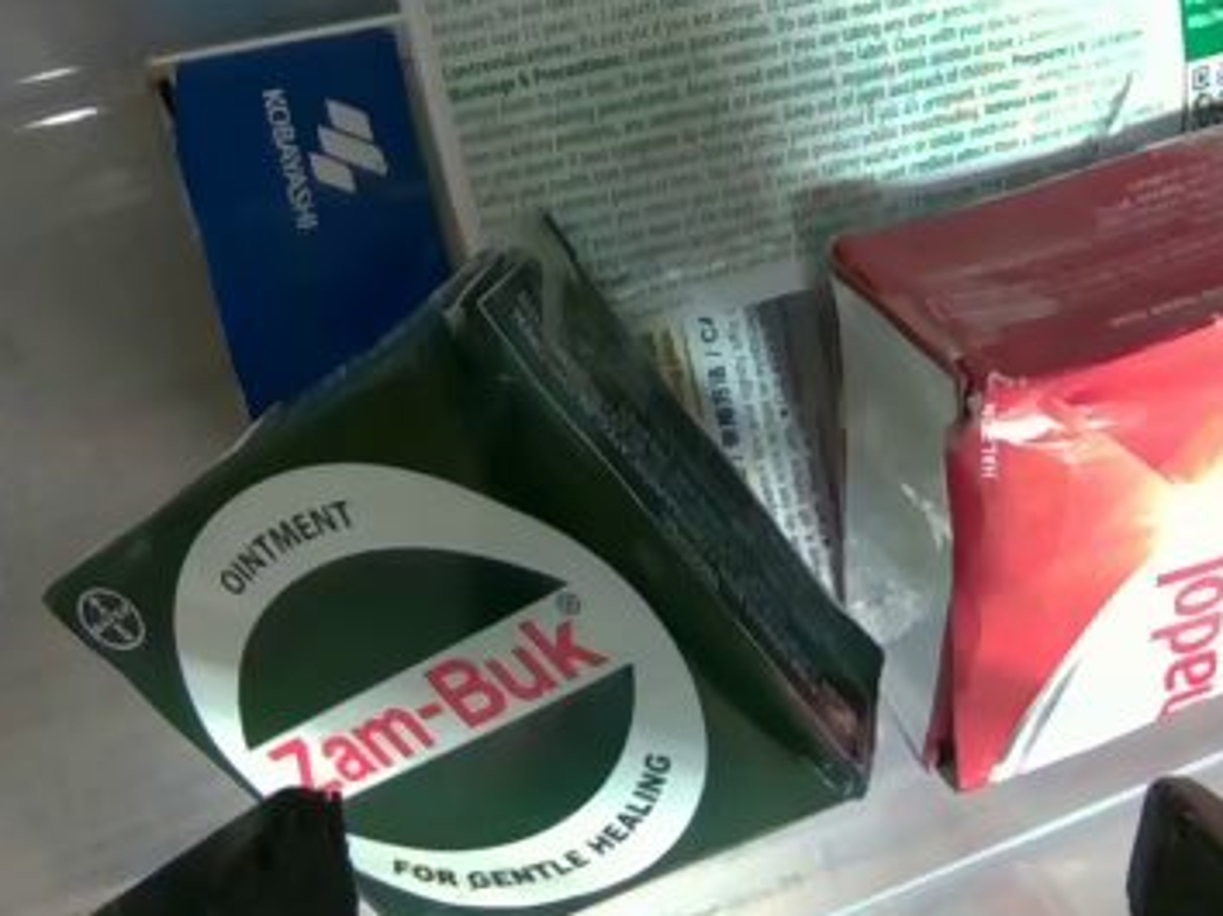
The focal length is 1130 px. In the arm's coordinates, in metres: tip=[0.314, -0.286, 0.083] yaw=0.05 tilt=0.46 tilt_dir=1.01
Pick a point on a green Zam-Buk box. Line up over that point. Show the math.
Green Zam-Buk box: at (471, 617)
Going straight down, the gripper lands at: (660, 778)
Gap right in the picture ≈ -0.018 m
Gap up in the picture ≈ 0.017 m
Picture right, in the arm's axes = (cos(yaw), sin(yaw)) = (cos(0.05), sin(0.05)) = (0.999, 0.050)
Picture up, in the arm's axes = (-sin(yaw), cos(yaw)) = (-0.050, 0.999)
Move = gap right × picture right + gap up × picture up = -0.018 × (0.999, 0.050) + 0.017 × (-0.050, 0.999) = (-0.019, 0.016) m
Target = tip + move = (0.314, -0.286) + (-0.019, 0.016) = (0.295, -0.270) m
Distance to move = √((-0.019)² + 0.016²) = 0.025 m
Lined up before moving (within 0.02 m)? 0.025 ≥ 0.02, so no
